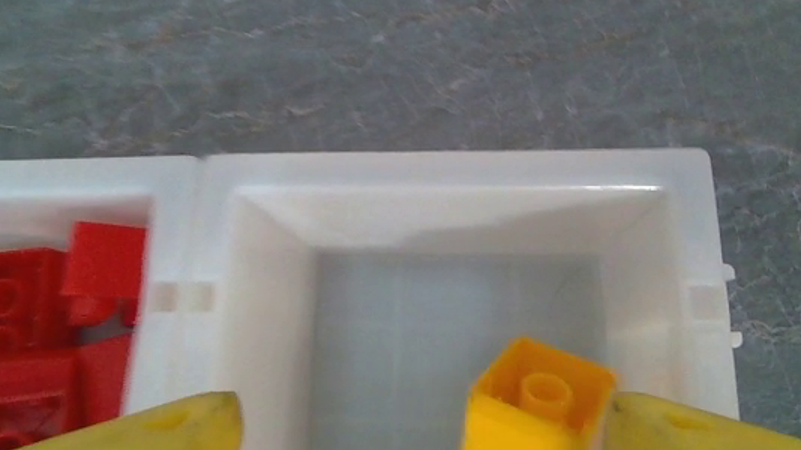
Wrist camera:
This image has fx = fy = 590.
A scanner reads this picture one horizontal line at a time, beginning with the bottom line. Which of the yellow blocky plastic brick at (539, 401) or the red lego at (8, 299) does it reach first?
The yellow blocky plastic brick

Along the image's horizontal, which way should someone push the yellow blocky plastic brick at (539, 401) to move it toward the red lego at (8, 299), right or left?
Left

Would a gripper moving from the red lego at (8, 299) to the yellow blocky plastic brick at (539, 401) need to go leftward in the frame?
No

